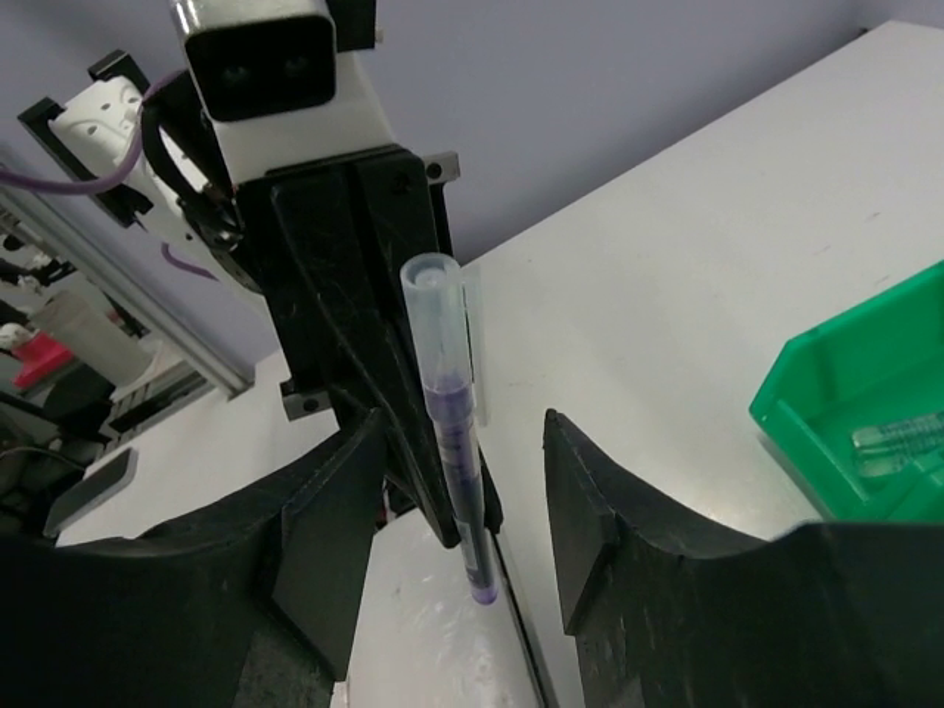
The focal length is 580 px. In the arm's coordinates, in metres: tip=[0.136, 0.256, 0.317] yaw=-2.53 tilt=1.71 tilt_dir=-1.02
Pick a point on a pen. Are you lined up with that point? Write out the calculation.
Pen: pixel (431, 276)
Going straight down, the gripper lands: below the image
Error right in the image ≈ 0.019 m
Error up in the image ≈ -0.009 m, after correcting for the viewing angle (in raw pixels, the point is above the landing spot)
Image right, in the arm's axes = (cos(yaw), sin(yaw)) = (cos(-2.53), sin(-2.53)) = (-0.819, -0.574)
Image up, in the arm's axes = (-sin(yaw), cos(yaw)) = (0.574, -0.819)
Move = error right * image right + error up * image up = 0.019 * (-0.819, -0.574) + (-0.009) * (0.574, -0.819) = (-0.021, -0.004) m
Goal = tip + move = (0.136, 0.256) + (-0.021, -0.004) = (0.115, 0.252) m
Distance to move = sqrt((-0.021)^2 + (-0.004)^2) = 0.021 m
Lined up (within 0.02 m)? 0.021 >= 0.02, so no
